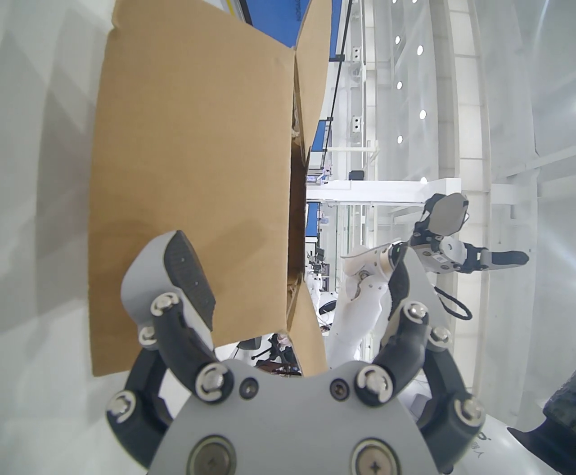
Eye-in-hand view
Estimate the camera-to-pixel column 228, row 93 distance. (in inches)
5.8 inches
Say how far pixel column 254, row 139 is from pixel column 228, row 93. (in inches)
1.4 inches
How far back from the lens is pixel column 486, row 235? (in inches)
167.9 inches
